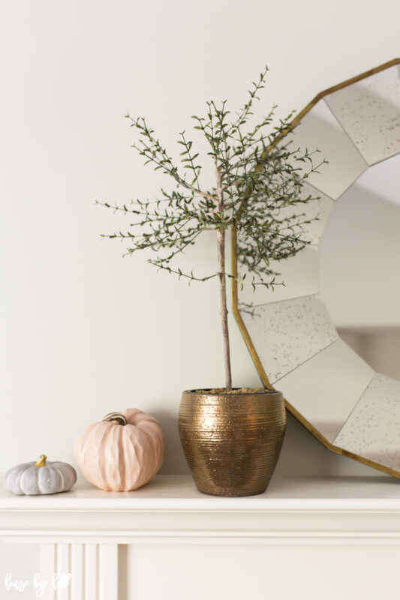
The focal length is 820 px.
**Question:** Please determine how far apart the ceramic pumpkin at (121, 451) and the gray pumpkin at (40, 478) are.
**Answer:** Around 0.4 ft.

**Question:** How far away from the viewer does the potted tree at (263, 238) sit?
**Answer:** Around 4.1 ft.

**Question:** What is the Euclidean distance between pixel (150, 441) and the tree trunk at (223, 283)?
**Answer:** Around 0.9 ft.

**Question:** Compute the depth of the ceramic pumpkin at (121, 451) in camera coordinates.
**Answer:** Around 4.1 ft.

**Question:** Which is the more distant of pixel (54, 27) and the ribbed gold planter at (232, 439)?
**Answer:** Pixel (54, 27).

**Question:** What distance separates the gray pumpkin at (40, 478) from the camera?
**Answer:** Around 4.1 ft.

